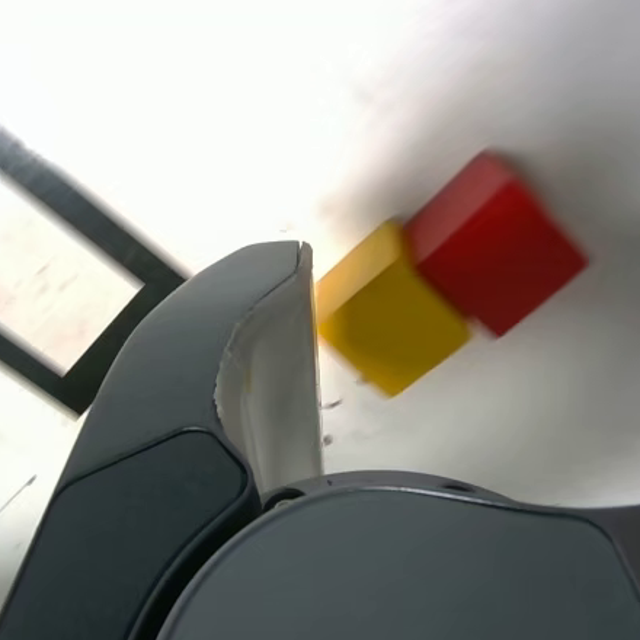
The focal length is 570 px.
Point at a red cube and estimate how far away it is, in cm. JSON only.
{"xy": [486, 242], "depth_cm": 17.6}
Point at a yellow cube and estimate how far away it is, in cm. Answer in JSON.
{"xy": [383, 317], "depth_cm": 18.8}
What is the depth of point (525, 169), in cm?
20.6
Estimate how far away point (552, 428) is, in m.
0.26
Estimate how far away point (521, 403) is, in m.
0.25
